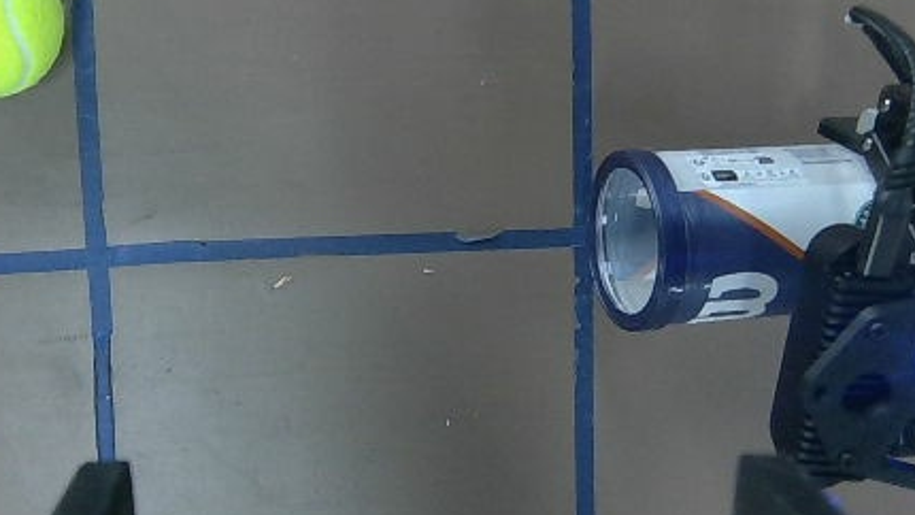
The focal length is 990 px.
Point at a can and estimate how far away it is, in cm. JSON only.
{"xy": [701, 239], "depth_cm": 35.0}
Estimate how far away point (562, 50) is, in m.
0.49
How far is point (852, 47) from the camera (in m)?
0.50
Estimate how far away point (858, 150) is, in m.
0.38
